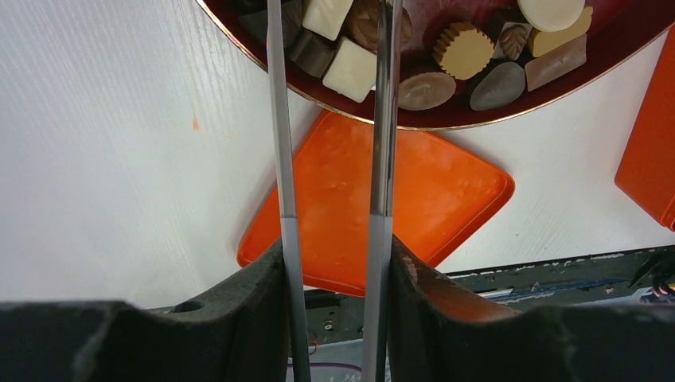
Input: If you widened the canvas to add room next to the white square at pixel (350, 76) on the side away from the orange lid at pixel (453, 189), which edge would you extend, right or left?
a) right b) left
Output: b)
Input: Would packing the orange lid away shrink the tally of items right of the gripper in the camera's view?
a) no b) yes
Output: b)
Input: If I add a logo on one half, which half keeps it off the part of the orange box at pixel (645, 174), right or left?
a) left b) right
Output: a)
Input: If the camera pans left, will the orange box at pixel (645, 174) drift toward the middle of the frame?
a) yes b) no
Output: b)
